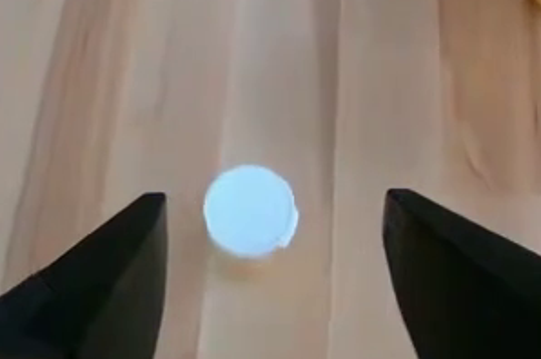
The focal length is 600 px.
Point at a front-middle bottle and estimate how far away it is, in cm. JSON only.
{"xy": [249, 211], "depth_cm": 16.7}
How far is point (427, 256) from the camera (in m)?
0.089
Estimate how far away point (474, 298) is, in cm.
7.6
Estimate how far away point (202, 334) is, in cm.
20.9
